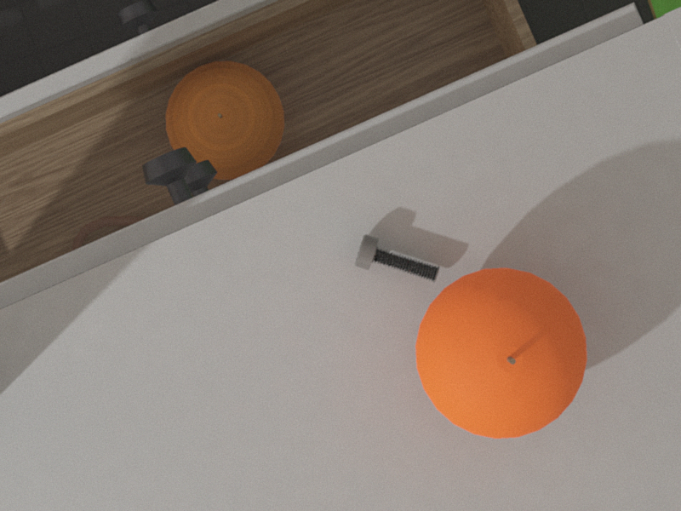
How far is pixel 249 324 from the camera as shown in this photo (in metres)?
0.666

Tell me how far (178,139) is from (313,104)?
11.1 cm

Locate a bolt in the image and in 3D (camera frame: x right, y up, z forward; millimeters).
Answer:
[392,260], at (23, -2, 656)

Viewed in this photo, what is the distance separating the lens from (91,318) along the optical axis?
66.6cm

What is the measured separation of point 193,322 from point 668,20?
0.836 ft

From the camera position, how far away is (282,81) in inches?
40.82

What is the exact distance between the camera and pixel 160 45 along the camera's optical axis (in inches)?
36.62

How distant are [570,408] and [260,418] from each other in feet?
0.463

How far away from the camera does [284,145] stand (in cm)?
103.7

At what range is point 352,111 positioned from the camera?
103.7 cm

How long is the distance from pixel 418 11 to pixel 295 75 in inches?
3.84

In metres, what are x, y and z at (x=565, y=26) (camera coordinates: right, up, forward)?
(0.161, 0.164, 1.053)

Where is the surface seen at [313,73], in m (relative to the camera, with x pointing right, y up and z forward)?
(-0.019, 0.128, 1.037)

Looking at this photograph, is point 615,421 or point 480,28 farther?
point 480,28

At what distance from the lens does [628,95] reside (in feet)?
2.181

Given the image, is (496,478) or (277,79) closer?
(496,478)

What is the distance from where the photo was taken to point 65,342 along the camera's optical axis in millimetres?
666

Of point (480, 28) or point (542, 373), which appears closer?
point (542, 373)
